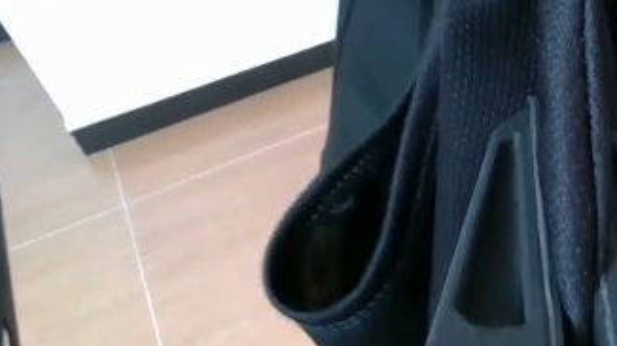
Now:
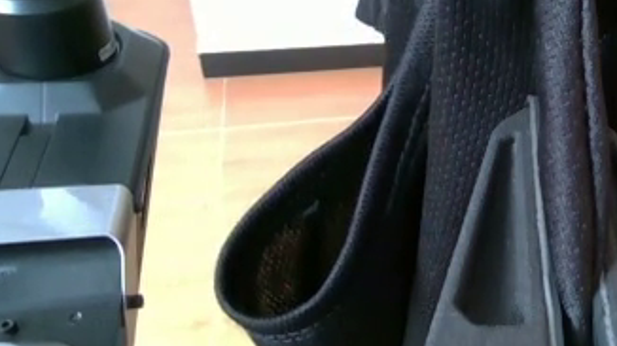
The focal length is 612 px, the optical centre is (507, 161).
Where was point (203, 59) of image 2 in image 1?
[78, 136]
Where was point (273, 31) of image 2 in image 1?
[144, 84]
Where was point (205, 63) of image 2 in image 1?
[81, 140]
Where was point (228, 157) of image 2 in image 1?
[138, 236]
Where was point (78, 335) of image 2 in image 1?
out of view
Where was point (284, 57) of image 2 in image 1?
[166, 108]
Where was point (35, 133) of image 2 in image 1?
out of view
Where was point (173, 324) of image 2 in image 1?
out of view
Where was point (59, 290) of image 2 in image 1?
out of view
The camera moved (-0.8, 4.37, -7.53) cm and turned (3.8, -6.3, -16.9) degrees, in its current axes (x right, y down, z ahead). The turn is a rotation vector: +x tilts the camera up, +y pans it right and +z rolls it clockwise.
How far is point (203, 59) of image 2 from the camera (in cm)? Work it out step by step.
Same point in image 1: (78, 136)
Lens distortion: too large to triangulate
Depth ≈ 174.9 cm
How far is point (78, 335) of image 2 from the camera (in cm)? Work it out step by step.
Same point in image 1: out of view, so can't triangulate
Depth ≈ 36.5 cm
